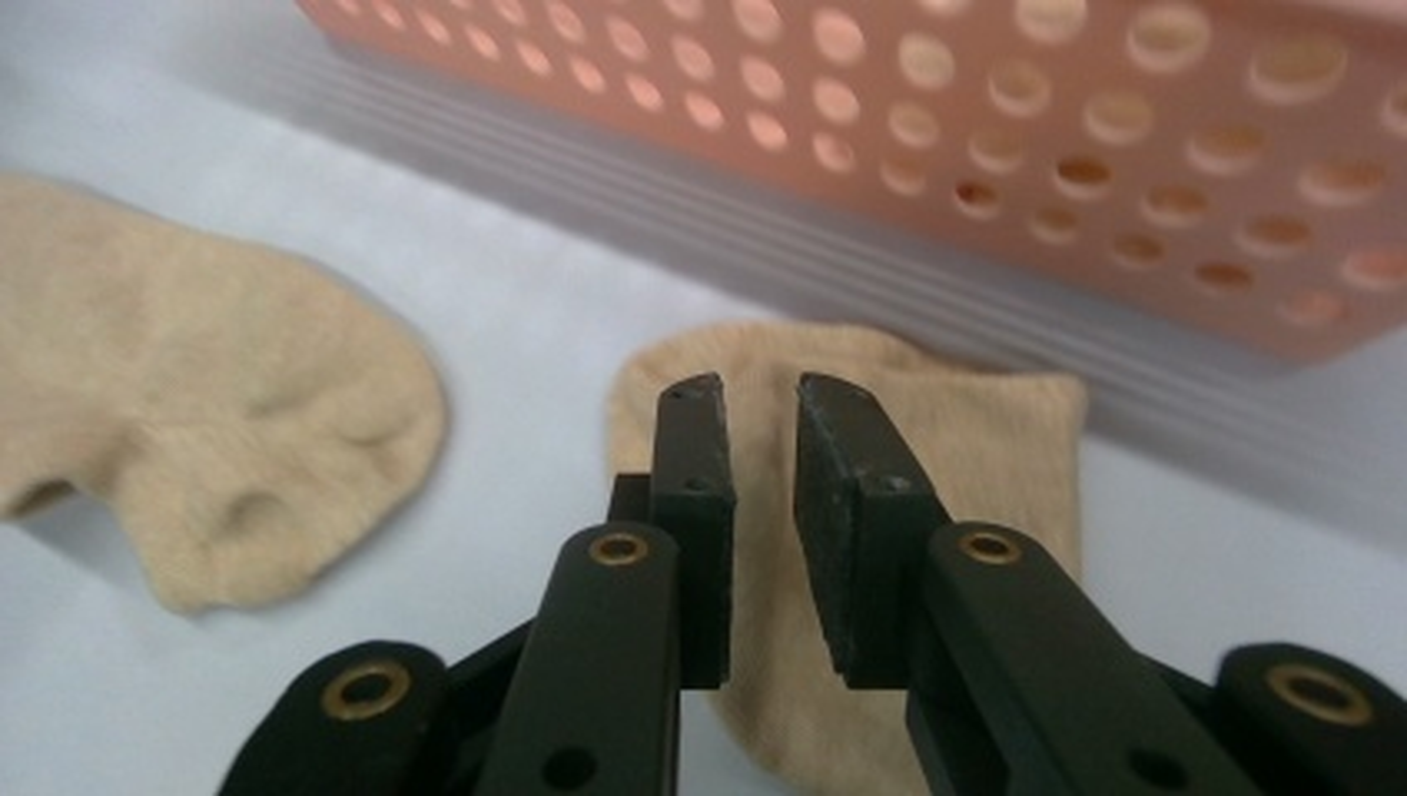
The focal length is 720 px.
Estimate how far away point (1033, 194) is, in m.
0.132
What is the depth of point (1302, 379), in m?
0.144
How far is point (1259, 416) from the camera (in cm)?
14.2
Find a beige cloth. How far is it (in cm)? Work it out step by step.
Position in the image: (220, 399)
Endpoints: (143, 564), (240, 244)
Span in pixels = sqrt((240 - 143)^2 + (564 - 244)^2) = 334 px
Actual span: about 8.2 cm
Distance from the camera = focal length * actual span / span in pixels = 720 * 8.2 / 334 = 17.7 cm
